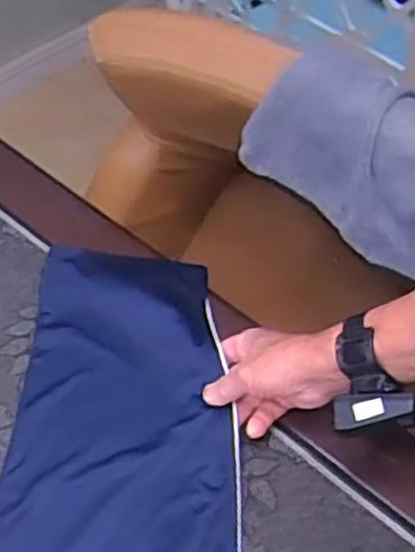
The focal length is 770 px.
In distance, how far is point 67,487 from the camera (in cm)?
69.6

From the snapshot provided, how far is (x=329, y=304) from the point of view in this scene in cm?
109.9

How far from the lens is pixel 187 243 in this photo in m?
1.20

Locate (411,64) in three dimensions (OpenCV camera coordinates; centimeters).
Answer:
(47.7, -49.3, 183.1)

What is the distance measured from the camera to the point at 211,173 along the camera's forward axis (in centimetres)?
111.6

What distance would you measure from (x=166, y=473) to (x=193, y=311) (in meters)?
0.18

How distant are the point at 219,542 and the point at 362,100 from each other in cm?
41.0

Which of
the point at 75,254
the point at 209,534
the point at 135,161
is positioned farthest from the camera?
the point at 135,161

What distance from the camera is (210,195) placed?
116.0cm

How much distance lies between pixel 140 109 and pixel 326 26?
115.1cm

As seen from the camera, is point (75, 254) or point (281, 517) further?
point (75, 254)

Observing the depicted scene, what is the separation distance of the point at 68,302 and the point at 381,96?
1.245 feet

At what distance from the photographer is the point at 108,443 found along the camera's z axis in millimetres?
726

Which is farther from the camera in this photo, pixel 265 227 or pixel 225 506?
pixel 265 227

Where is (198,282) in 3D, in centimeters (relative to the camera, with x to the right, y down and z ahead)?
(-1.0, 0.7, 83.4)

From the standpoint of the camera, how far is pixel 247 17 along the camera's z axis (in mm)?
2281

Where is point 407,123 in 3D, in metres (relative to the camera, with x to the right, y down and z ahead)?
(0.174, -0.133, 0.680)

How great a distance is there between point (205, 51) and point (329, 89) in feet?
0.45

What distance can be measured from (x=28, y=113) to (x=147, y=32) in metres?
1.49

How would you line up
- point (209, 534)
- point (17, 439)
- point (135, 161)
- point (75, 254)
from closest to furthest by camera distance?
point (209, 534) < point (17, 439) < point (75, 254) < point (135, 161)

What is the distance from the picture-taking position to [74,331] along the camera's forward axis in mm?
806

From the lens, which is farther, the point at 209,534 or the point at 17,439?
the point at 17,439

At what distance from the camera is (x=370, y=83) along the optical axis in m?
0.70
